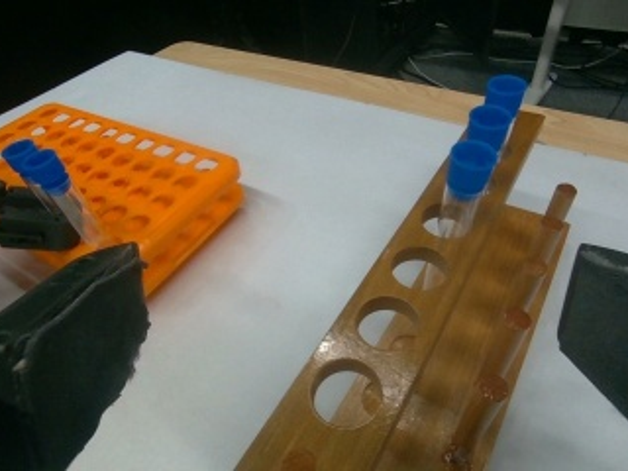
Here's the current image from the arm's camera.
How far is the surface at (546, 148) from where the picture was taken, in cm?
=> Seen from the camera, the surface at (546, 148) lies at a depth of 35.5 cm.
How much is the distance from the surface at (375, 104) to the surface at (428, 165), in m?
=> The distance from the surface at (375, 104) to the surface at (428, 165) is 0.152 m.
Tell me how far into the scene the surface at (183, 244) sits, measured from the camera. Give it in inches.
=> The surface at (183, 244) sits 11.4 in from the camera.
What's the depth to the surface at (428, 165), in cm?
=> From the viewpoint of this photo, the surface at (428, 165) is 35.4 cm away.
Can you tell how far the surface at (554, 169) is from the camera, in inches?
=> In camera coordinates, the surface at (554, 169) has a depth of 13.2 in.
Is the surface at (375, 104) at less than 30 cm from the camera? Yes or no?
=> no
